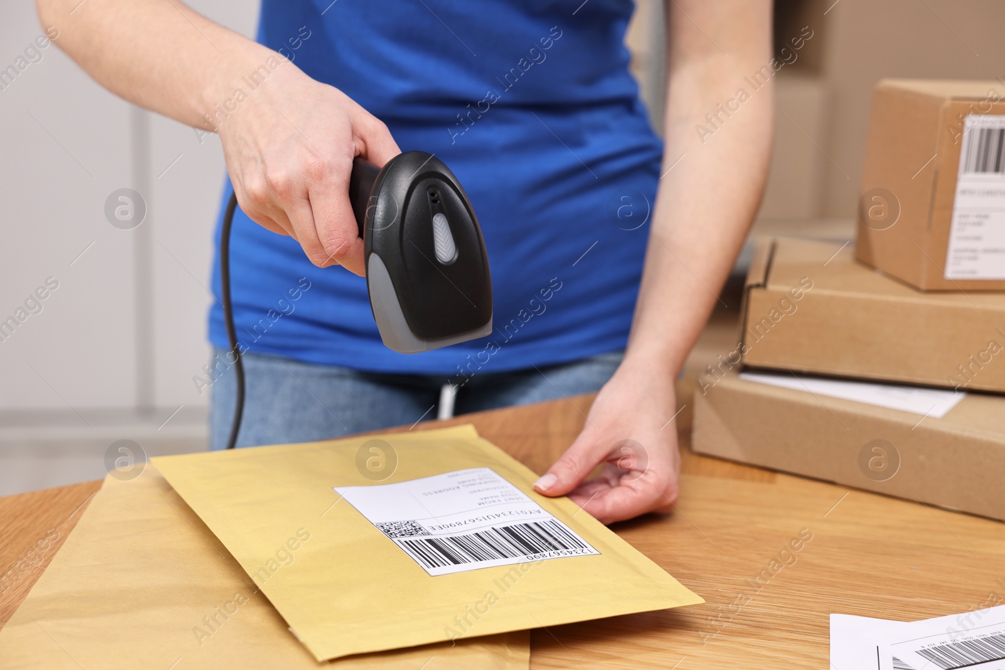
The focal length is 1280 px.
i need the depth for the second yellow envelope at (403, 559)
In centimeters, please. 65.9 cm.
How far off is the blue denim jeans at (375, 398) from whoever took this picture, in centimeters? 97.4 cm.
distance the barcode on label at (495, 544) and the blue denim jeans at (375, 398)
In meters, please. 0.312 m.
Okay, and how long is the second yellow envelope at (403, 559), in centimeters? 29.3 cm.
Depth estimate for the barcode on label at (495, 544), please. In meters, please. 0.683 m.
